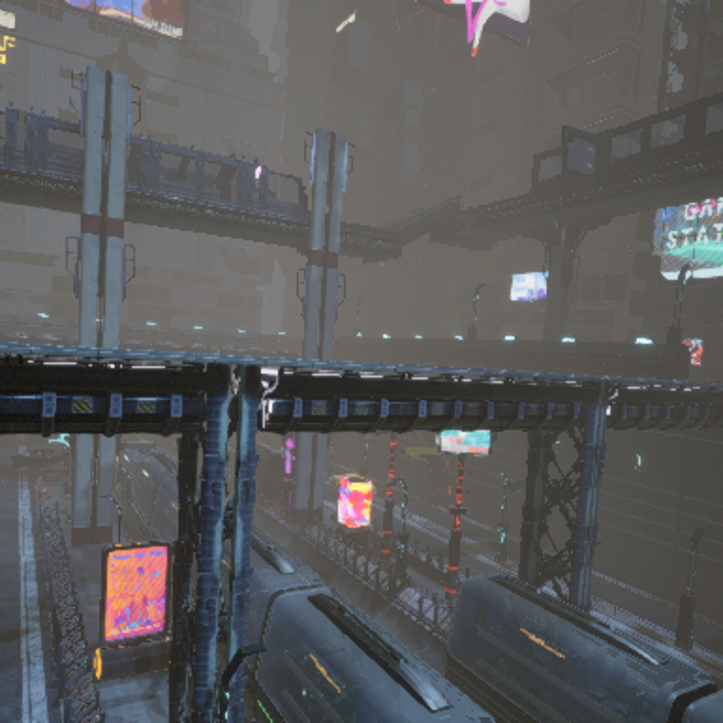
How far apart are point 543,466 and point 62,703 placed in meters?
19.4

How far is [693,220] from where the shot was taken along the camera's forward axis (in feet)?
142

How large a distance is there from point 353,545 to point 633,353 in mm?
20566

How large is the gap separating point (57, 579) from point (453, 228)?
36.5 m

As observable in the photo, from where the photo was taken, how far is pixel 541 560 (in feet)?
75.9

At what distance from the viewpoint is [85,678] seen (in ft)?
66.1

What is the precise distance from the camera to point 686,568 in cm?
3152

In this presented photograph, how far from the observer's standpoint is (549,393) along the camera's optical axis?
20.2 metres

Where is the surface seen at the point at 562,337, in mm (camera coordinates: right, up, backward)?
(15114, 1696, -45256)

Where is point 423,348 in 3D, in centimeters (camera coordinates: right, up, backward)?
(558, 101, -5415)

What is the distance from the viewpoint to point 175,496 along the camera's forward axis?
105 feet

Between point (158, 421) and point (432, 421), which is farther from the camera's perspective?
point (432, 421)

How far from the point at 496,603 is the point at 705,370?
95.8 ft

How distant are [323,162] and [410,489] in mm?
28959

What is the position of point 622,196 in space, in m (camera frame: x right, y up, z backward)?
(16.27, 10.16, -38.00)

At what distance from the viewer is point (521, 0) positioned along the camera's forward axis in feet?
213

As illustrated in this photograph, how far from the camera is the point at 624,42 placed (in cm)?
5533

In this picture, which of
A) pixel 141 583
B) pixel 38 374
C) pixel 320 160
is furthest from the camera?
pixel 320 160

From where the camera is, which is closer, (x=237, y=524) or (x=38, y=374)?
(x=38, y=374)

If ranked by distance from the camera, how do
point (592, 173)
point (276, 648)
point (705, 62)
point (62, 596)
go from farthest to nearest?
point (705, 62) > point (592, 173) > point (62, 596) > point (276, 648)

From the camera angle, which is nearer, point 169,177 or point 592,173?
point 592,173

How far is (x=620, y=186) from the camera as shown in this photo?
123ft

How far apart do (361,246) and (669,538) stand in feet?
91.3
